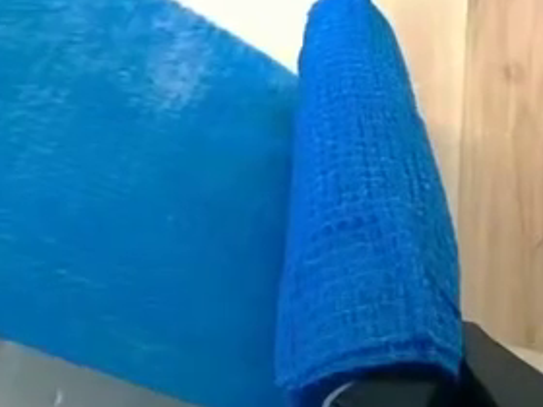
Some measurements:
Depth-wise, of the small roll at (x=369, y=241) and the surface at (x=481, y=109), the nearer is the small roll at (x=369, y=241).
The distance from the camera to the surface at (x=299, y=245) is 108 mm.
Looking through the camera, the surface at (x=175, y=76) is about 164 mm away.
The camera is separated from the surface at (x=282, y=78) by 170 mm.
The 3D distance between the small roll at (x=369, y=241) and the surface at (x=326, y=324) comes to 16 mm.
